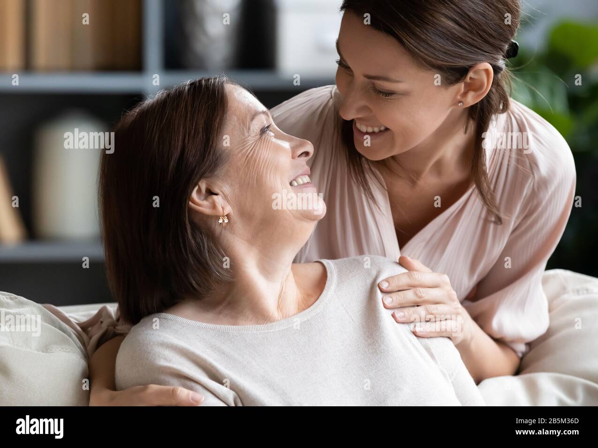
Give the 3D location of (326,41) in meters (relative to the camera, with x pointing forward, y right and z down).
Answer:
(2.31, 0.10, -0.64)

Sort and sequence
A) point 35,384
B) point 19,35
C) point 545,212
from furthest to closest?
point 19,35, point 545,212, point 35,384

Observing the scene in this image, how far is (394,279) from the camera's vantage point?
1130 millimetres

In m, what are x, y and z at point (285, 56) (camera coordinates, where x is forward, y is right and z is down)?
(2.31, -0.05, -0.59)

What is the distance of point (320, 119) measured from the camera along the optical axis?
1.33 m

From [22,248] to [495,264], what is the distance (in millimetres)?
1667

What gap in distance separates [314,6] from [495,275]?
4.11 feet

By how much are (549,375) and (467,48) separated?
611 millimetres

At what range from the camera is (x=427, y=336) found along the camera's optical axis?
1.11 metres

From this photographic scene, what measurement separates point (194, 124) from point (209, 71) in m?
1.35

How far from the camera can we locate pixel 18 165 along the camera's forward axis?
248cm

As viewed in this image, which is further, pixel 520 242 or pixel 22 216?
pixel 22 216

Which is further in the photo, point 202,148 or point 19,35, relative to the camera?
point 19,35

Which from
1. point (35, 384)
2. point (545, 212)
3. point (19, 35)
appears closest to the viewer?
point (35, 384)

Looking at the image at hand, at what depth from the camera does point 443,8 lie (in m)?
1.03

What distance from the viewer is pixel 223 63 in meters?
2.30

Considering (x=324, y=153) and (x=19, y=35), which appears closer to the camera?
(x=324, y=153)

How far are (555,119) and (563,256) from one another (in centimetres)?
54

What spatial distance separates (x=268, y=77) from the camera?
2.32 metres

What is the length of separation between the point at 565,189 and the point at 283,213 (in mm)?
589

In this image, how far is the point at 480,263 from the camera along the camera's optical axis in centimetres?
137

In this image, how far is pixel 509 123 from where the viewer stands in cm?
129

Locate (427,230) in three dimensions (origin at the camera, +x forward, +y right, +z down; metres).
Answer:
(1.36, 0.27, 0.01)
